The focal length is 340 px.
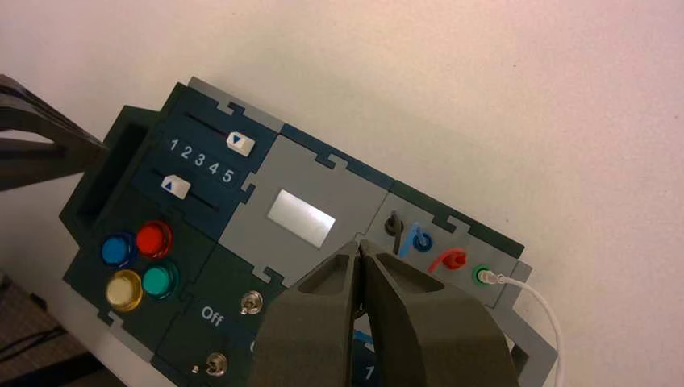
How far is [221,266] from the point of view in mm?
264

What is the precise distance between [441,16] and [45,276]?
0.530 metres

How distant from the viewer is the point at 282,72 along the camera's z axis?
37.7 cm

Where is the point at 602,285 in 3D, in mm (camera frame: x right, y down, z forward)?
(225, 78, 291)

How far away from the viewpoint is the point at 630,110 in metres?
0.307

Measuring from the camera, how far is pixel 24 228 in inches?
16.16

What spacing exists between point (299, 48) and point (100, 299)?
30.7cm

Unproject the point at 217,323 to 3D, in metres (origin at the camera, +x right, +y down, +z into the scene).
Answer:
(-0.092, 0.098, 0.258)

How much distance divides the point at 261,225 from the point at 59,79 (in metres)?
0.385

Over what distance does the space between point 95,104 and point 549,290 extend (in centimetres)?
53.5

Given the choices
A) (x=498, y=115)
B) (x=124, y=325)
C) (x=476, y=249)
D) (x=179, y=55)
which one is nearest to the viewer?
(x=476, y=249)

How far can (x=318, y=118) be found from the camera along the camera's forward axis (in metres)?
0.361

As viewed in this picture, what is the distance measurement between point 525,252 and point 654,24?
9.54 inches

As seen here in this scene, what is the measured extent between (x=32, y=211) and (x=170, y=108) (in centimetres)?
27.3

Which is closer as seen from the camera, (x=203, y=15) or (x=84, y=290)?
(x=84, y=290)

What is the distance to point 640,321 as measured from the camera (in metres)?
0.282

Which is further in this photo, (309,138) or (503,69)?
(503,69)

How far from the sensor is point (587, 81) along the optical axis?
0.317 meters

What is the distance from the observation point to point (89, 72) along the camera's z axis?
0.427 metres

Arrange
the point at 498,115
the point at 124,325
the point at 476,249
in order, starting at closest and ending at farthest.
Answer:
the point at 476,249 → the point at 124,325 → the point at 498,115

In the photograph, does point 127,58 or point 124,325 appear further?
point 127,58

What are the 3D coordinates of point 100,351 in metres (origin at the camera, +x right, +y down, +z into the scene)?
(-0.260, 0.170, 0.368)

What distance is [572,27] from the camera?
32.7 cm
